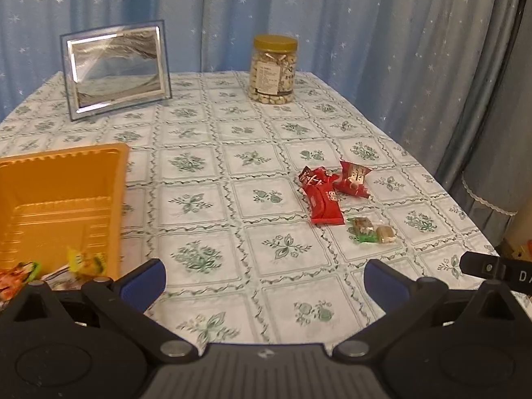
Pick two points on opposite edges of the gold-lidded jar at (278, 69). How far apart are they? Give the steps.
Physical span ≈ 9.6 cm
Endpoints: (250, 67), (295, 71)
Span in the image = √((295 - 250)² + (71 - 67)²) = 45 px
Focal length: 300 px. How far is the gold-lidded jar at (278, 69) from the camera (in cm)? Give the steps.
Distance = focal length · physical span / span in the image = 300 · 9.6 / 45 = 64.0 cm
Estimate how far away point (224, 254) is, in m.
0.32
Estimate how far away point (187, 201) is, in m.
0.38
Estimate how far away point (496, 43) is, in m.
0.91
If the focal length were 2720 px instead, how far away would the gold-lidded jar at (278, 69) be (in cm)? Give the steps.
Distance = focal length · physical span / span in the image = 2720 · 9.6 / 45 = 580.3 cm
